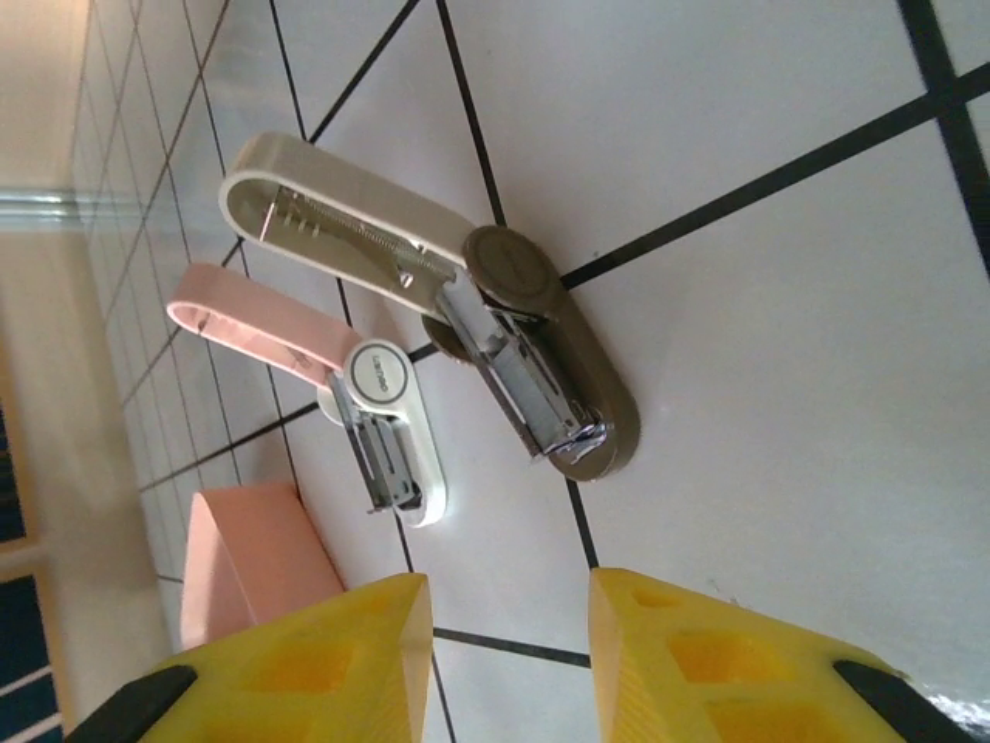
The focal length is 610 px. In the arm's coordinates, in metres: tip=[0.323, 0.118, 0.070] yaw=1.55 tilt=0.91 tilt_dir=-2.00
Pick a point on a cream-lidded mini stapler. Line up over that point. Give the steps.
Cream-lidded mini stapler: at (497, 308)
Going straight down, the gripper lands at: (719, 508)
Offset right in the image ≈ -0.045 m
Offset up in the image ≈ 0.043 m
Image right, in the arm's axes = (cos(yaw), sin(yaw)) = (cos(1.55), sin(1.55)) = (0.021, 1.000)
Image up, in the arm's axes = (-sin(yaw), cos(yaw)) = (-1.000, 0.021)
Move = offset right × image right + offset up × image up = -0.045 × (0.021, 1.000) + 0.043 × (-1.000, 0.021) = (-0.044, -0.044) m
Target = tip + move = (0.323, 0.118) + (-0.044, -0.044) = (0.279, 0.074) m
Length of the move = √((-0.044)² + (-0.044)²) = 0.062 m
Lined up to begin with (within 0.02 m)? 0.062 ≥ 0.02, so no
